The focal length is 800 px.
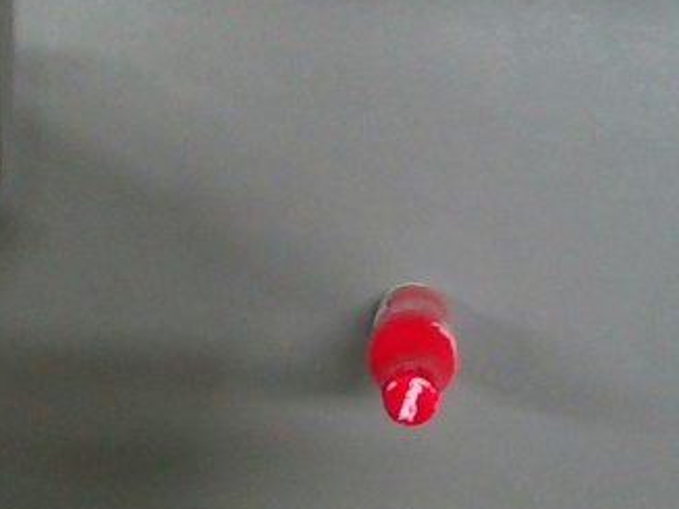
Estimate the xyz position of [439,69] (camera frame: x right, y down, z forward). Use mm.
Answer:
(68, -125, 550)

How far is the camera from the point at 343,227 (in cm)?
56.9

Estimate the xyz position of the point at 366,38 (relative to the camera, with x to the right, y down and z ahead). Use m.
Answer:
(0.019, -0.145, 0.551)

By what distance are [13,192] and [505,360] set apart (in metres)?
0.375

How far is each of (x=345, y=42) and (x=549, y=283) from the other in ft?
0.716

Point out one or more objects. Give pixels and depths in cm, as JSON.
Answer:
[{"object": "red bottle", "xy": [412, 360], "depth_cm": 41.0}]

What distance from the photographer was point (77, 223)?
584mm

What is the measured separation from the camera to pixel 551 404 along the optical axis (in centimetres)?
57.3

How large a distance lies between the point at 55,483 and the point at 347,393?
0.240 m

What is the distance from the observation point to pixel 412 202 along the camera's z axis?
1.847 ft

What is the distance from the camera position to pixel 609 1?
1.760ft

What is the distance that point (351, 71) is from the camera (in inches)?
21.85

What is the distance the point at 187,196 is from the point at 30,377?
18.6 centimetres

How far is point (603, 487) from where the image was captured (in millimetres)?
578

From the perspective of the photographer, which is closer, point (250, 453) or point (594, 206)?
point (594, 206)

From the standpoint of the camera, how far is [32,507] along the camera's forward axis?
2.025ft

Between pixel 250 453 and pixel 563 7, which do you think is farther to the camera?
pixel 250 453
